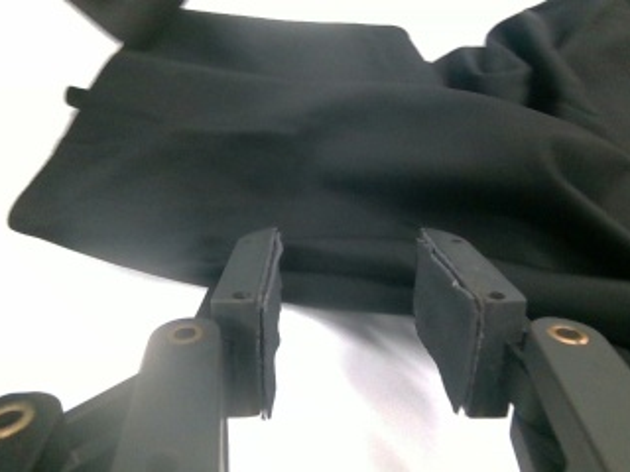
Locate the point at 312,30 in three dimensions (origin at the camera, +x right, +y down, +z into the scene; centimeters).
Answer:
(-0.1, -9.6, 19.8)

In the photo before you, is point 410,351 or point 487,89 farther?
point 487,89

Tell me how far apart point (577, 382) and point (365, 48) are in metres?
0.175

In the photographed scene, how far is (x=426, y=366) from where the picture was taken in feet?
0.421

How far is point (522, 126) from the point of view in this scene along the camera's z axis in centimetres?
15.0

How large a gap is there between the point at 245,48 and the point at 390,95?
2.82 inches

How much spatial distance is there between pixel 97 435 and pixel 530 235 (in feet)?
0.416

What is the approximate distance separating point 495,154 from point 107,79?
154mm

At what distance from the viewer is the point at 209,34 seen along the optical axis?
19.1cm

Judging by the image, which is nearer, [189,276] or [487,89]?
[189,276]

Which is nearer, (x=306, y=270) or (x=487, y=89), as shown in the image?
(x=306, y=270)

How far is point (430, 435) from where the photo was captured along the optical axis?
119 mm

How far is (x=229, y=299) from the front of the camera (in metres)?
0.070

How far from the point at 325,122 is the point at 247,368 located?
0.110 metres

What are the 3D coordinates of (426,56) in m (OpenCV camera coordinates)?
(0.052, -0.084, 0.199)

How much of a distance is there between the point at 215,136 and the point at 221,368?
11.6 centimetres

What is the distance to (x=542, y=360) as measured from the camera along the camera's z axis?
0.062 metres

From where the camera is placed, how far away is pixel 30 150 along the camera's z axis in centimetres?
16.5

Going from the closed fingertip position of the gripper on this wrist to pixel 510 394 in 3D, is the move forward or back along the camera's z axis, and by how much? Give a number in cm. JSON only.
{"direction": "back", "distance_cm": 4.3}

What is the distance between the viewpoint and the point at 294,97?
0.168 m

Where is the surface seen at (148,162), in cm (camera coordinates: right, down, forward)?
(-6.1, -2.7, 15.6)

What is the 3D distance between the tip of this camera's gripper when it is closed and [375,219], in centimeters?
3.5

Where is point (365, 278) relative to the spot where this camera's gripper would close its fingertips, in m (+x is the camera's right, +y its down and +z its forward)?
(0.007, 0.006, 0.013)

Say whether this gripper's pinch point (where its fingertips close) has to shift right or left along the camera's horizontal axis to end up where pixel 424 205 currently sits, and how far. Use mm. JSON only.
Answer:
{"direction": "right", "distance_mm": 28}

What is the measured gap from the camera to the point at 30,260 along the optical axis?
13.9cm
